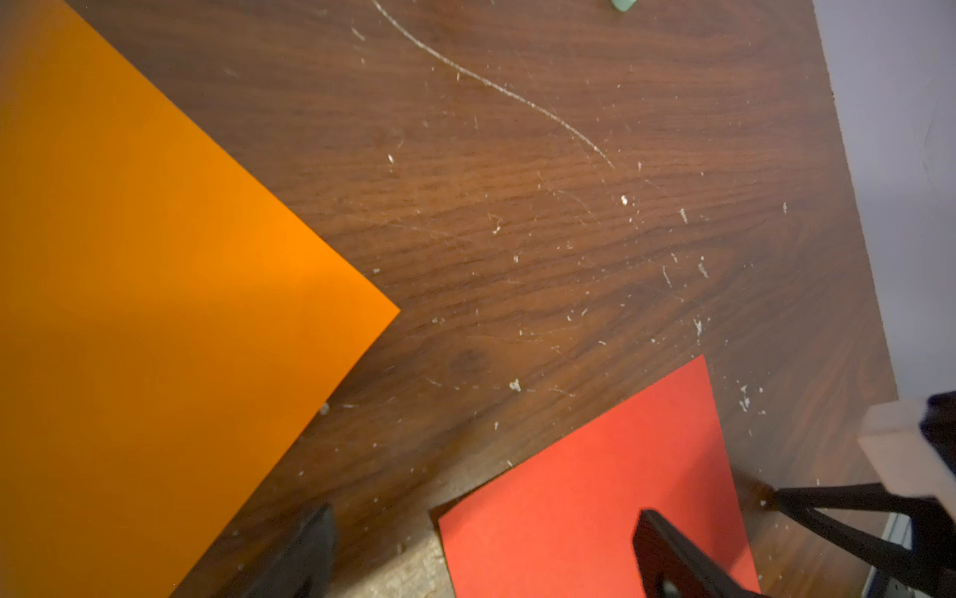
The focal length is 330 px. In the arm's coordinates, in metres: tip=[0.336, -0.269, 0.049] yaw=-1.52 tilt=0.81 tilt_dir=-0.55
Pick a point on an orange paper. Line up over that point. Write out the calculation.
Orange paper: pixel (129, 310)
Going straight down, the gripper lands at: (439, 490)
Offset right in the image ≈ -0.086 m
Offset up in the image ≈ 0.052 m
Image right, in the arm's axes = (cos(yaw), sin(yaw)) = (cos(-1.52), sin(-1.52)) = (0.051, -0.999)
Image up, in the arm's axes = (-sin(yaw), cos(yaw)) = (0.999, 0.051)
Move = offset right × image right + offset up × image up = -0.086 × (0.051, -0.999) + 0.052 × (0.999, 0.051) = (0.048, 0.089) m
Target = tip + move = (0.336, -0.269) + (0.048, 0.089) = (0.384, -0.180) m
Length of the move = √(0.048² + 0.089²) = 0.101 m
Already lined up (within 0.02 m)? 0.101 ≥ 0.02, so no
